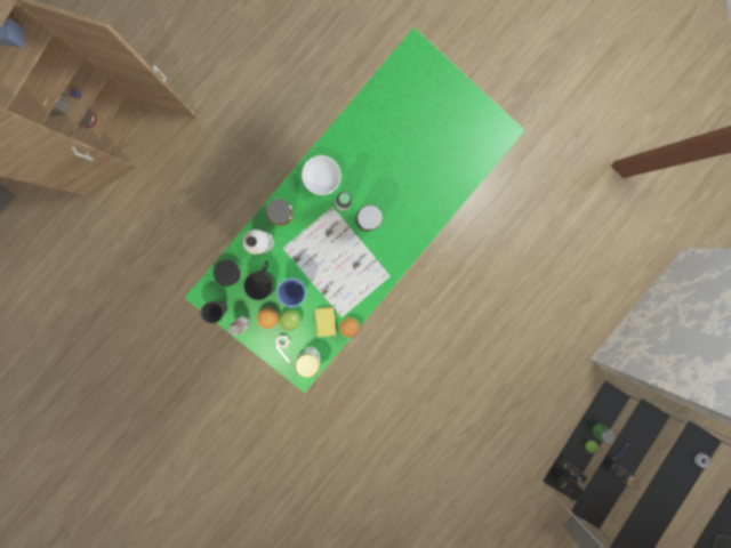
### The cup at x=214, y=312: less than 7.1 ft from camera?
Yes.

### Report the point-to-point distance between the cup at x=214, y=312 and the can at x=307, y=362. (in feet)
1.2 ft.

### Need depth of the can at x=307, y=362 from the camera. (in feet)
4.5 ft.

### Which lies at the greater depth: the jar at x=279, y=212 or the spot at x=683, y=330?
The spot at x=683, y=330.

### Work out how far the spot at x=281, y=335 is from the camera's viewpoint. (in feet)
4.8 ft.

### I'd like the distance from the camera to the mug at x=259, y=283. (in feet)
4.8 ft.

### Which is farther out, the spot at x=641, y=168 or the spot at x=268, y=322?
The spot at x=641, y=168.

